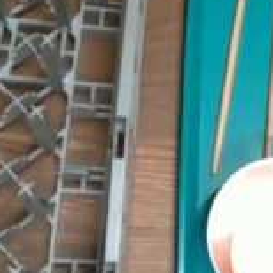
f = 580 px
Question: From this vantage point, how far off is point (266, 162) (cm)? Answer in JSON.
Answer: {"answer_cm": 44.4}

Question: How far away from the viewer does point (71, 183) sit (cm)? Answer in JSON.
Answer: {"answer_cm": 47.6}

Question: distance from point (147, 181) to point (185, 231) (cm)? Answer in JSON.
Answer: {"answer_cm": 5.4}

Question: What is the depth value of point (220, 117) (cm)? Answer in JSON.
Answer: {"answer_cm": 50.0}

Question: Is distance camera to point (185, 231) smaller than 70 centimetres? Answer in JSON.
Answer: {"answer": true}

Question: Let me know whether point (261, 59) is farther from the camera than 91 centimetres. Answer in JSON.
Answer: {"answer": false}

